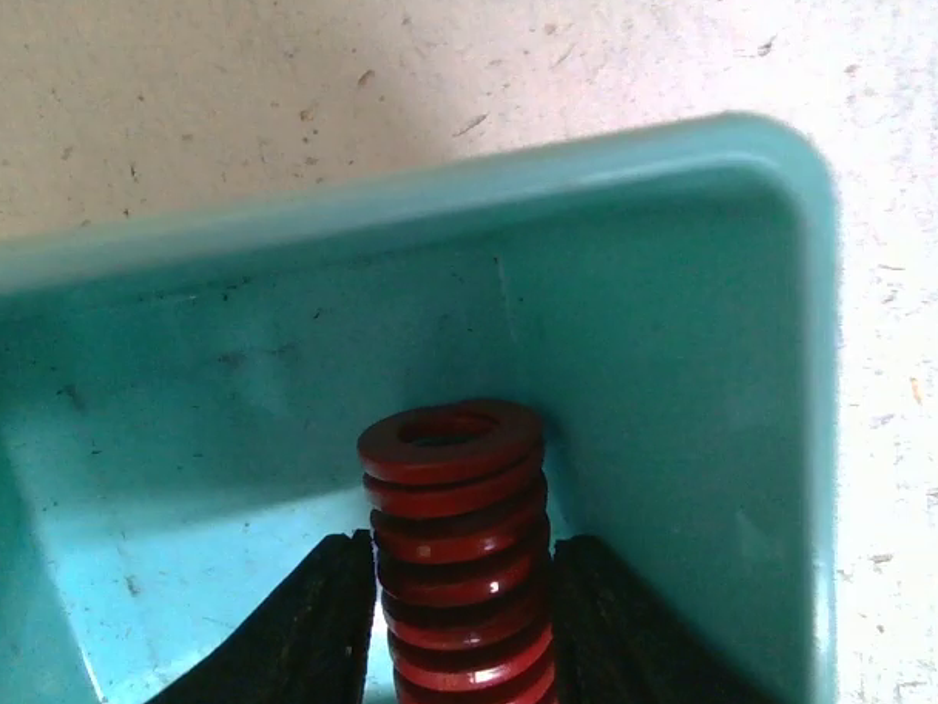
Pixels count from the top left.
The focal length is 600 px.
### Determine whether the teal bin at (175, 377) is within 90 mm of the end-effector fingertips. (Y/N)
Y

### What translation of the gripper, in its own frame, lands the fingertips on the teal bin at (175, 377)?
51 mm left, 24 mm up, 19 mm forward

